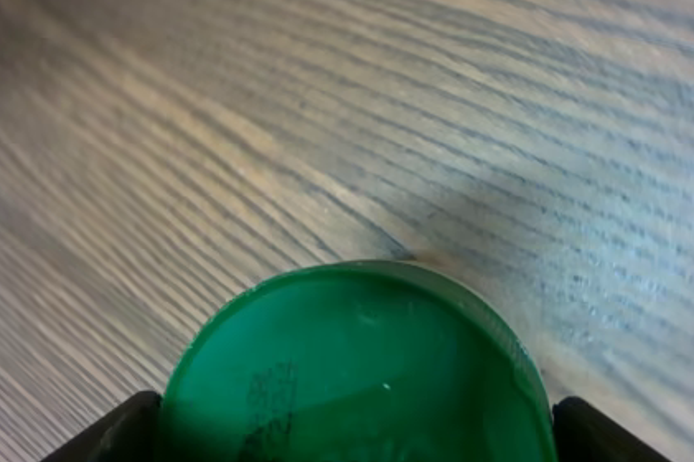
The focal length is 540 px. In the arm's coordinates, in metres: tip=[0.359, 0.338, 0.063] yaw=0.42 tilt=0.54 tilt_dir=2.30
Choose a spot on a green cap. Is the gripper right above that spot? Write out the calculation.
Green cap: pixel (356, 413)
Spot straight below the gripper: (371, 423)
Error right in the image ≈ 0.002 m
Error up in the image ≈ 0.008 m
Image right, in the arm's axes = (cos(yaw), sin(yaw)) = (cos(0.42), sin(0.42)) = (0.913, 0.408)
Image up, in the arm's axes = (-sin(yaw), cos(yaw)) = (-0.408, 0.913)
Move = error right × image right + error up × image up = 0.002 × (0.913, 0.408) + 0.008 × (-0.408, 0.913) = (-0.001, 0.008) m
New position = tip + move = (0.359, 0.338) + (-0.001, 0.008) = (0.358, 0.346) m
Length of the move = √((-0.001)² + 0.008²) = 0.008 m
Lined up (within 0.02 m)? 0.008 < 0.02, so yes
